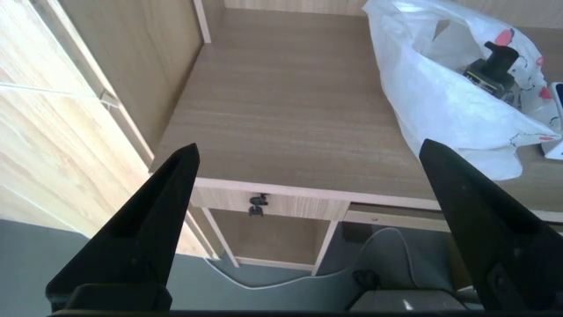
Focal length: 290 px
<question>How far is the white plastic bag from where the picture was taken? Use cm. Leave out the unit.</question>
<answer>51.4</answer>
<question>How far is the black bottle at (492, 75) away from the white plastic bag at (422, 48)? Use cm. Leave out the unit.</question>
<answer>13.1</answer>
